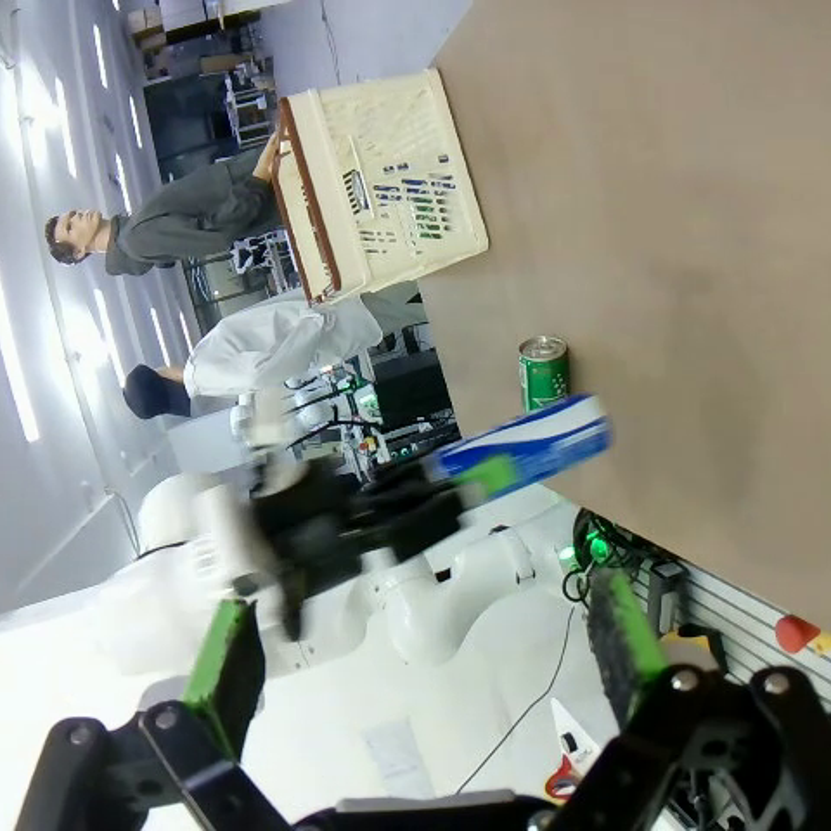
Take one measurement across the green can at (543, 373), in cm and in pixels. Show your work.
True size ≈ 5.3 cm
Edges: (520, 373), (568, 373)
Apparent size = 568 - 520 = 48 px
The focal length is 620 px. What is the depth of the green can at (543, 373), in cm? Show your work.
Distance from the camera = focal length * true size / apparent size = 620 * 5.3 / 48 = 68.5 cm
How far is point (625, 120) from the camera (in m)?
0.428
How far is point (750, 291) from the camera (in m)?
0.374
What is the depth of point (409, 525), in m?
0.397
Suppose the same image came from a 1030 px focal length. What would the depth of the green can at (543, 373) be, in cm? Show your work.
Distance from the camera = focal length * true size / apparent size = 1030 * 5.3 / 48 = 113.7 cm
